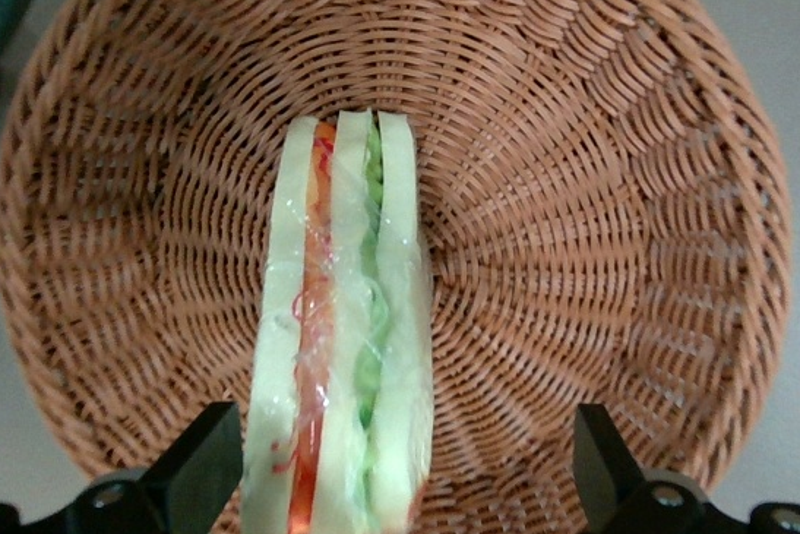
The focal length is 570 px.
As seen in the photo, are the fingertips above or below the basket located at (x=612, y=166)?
below
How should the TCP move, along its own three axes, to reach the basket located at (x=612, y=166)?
3.0in right / 2.6in up / 3.2in forward
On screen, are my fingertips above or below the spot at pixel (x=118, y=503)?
above
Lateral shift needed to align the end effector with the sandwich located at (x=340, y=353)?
0.8in left
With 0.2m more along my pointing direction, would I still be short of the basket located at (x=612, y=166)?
nope
